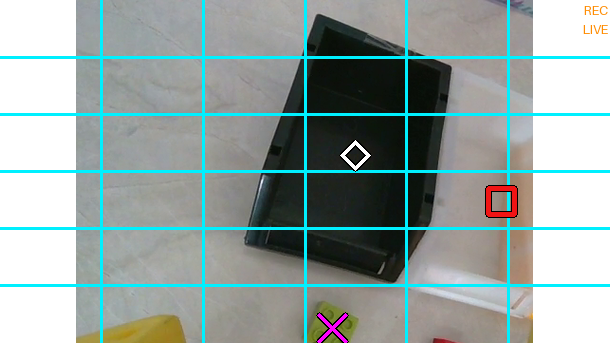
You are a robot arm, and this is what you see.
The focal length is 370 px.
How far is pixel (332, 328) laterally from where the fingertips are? left: 1.6 cm
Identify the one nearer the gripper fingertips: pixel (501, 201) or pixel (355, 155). pixel (355, 155)
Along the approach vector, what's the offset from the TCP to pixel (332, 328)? 13.9 cm
